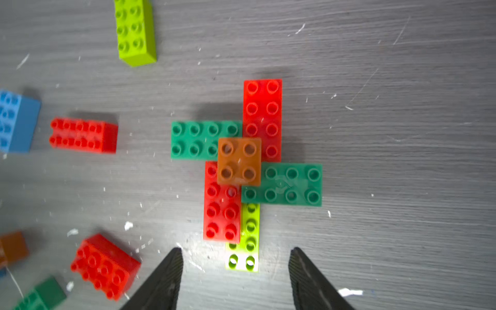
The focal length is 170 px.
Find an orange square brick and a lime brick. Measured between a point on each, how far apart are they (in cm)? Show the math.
Orange square brick: pixel (238, 161), depth ≈ 12.4 cm
Lime brick: pixel (251, 230), depth ≈ 15.7 cm
Difference in the image plane ≈ 6.0 cm
Depth difference = 15.7 - 12.4 = 3.3 cm
Total distance = √(difference in the image plane² + depth difference²) = √(6.0² + 3.3²) = 6.8 cm
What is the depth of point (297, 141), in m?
0.174
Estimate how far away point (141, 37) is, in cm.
17.9
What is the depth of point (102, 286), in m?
0.180
